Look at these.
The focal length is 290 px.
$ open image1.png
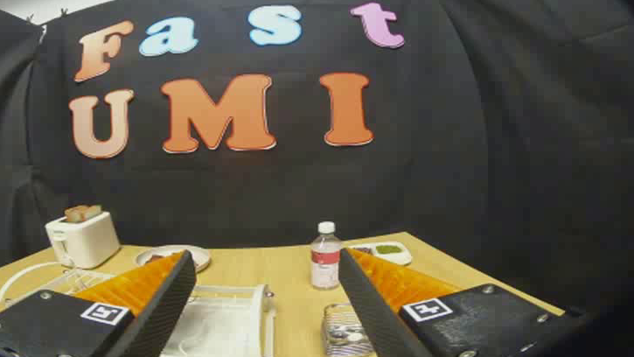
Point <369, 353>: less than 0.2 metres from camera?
No.
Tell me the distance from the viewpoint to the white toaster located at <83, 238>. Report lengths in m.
0.512 metres.
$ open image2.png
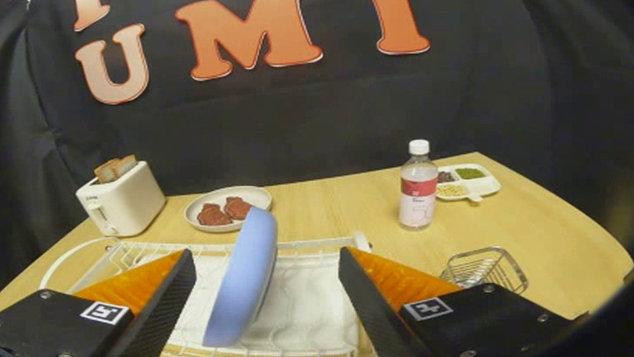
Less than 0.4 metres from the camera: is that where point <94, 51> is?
No.
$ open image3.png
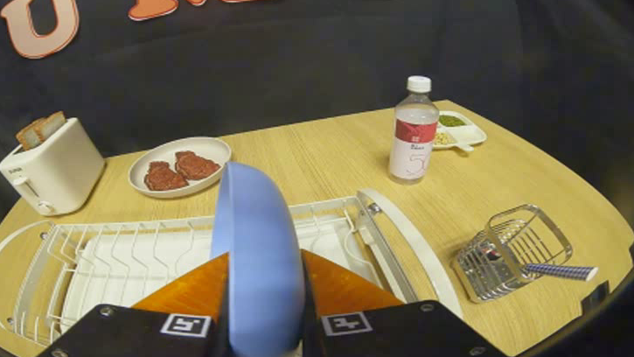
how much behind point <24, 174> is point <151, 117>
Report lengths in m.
0.285 metres.
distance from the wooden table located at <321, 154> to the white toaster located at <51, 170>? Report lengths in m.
0.467 metres.
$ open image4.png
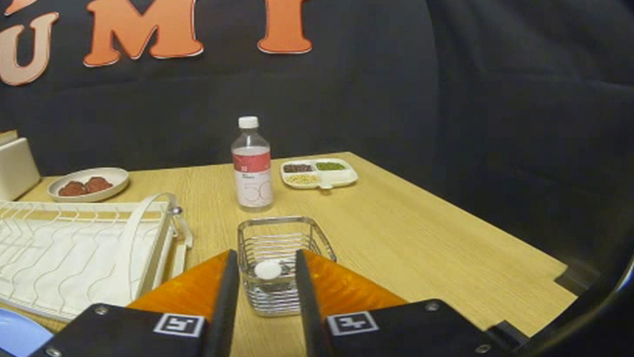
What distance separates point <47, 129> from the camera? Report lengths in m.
0.507 metres.
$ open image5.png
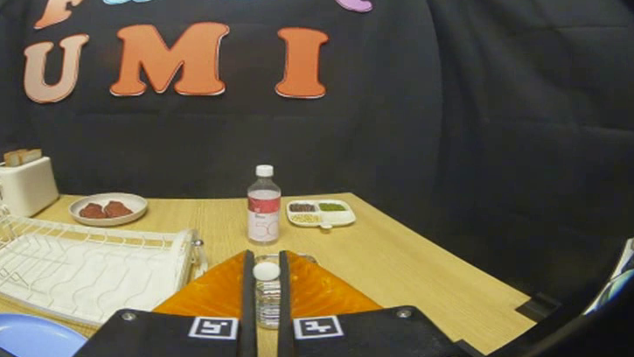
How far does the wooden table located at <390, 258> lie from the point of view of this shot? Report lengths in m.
0.513 metres.
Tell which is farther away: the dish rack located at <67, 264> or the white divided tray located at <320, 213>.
The white divided tray.
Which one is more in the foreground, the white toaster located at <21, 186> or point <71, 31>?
The white toaster located at <21, 186>.
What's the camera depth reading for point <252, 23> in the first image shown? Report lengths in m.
0.772 metres.
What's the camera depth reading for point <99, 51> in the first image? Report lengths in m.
0.683 metres.
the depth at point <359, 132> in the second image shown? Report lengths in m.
0.707 metres.
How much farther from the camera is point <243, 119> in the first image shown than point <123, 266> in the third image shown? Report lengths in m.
0.511 metres.
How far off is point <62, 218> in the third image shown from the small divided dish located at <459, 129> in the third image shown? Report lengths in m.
0.756 metres.
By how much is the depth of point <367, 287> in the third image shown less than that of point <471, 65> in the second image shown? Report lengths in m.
0.547 metres.
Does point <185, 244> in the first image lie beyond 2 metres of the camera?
No.
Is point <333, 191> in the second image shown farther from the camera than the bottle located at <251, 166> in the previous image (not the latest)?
Yes.
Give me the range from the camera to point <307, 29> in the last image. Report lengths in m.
0.757 metres.
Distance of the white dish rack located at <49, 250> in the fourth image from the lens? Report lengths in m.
0.258 metres.
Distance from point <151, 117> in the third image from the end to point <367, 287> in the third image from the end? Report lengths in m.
0.630 metres.
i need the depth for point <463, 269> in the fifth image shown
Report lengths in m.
0.458 metres.
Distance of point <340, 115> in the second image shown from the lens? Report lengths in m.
0.683 metres.
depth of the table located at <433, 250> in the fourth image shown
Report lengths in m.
0.357 metres.
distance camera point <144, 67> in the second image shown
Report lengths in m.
0.584 metres.
